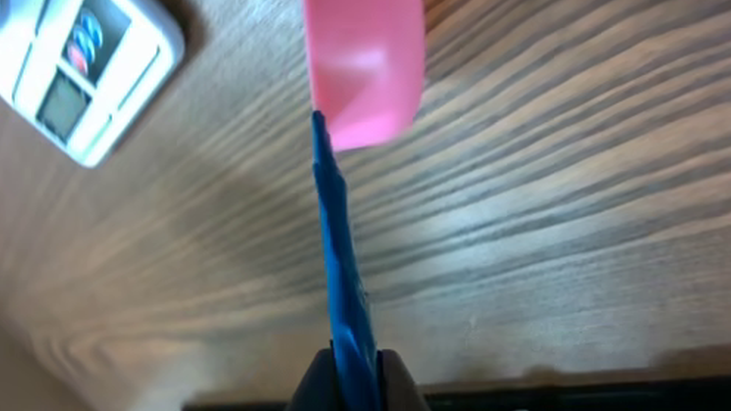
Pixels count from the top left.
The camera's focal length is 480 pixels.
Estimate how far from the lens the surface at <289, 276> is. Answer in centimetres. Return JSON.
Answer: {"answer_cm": 32.0}
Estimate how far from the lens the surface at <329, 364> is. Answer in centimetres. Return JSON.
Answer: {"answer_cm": 8.3}
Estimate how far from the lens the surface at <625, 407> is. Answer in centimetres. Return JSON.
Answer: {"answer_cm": 23.8}
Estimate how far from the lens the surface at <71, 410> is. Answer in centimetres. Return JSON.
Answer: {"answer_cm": 84.4}
